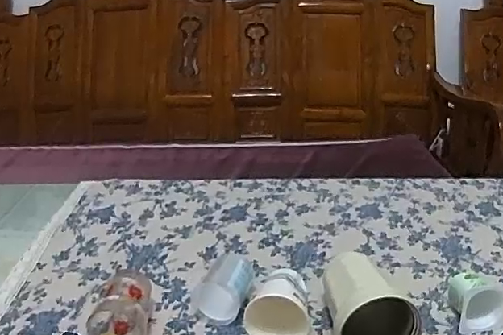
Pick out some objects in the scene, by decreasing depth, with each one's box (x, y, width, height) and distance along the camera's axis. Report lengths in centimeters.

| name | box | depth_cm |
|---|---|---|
| clear plastic cup | [192, 254, 62, 70] | 55.9 |
| clear plastic cup | [99, 269, 54, 49] | 54.0 |

